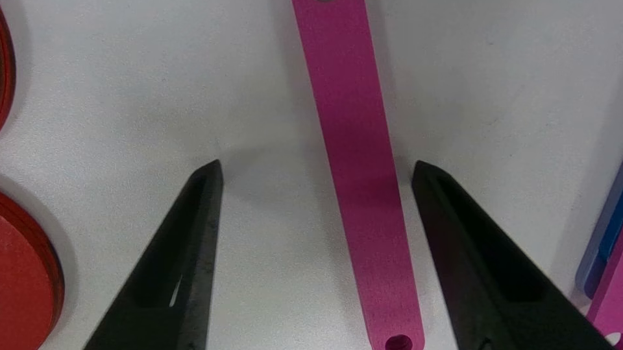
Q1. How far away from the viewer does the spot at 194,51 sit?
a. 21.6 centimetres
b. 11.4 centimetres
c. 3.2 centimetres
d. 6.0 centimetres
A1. b.

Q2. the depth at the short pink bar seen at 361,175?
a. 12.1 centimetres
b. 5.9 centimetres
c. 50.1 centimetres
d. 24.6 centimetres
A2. a.

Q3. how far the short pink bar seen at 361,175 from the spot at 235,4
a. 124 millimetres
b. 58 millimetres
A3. b.

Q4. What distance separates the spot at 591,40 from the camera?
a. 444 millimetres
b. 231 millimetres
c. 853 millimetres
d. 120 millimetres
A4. d.

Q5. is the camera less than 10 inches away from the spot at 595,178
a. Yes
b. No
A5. a.

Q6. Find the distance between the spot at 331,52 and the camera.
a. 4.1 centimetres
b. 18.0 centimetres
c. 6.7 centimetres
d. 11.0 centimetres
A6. d.

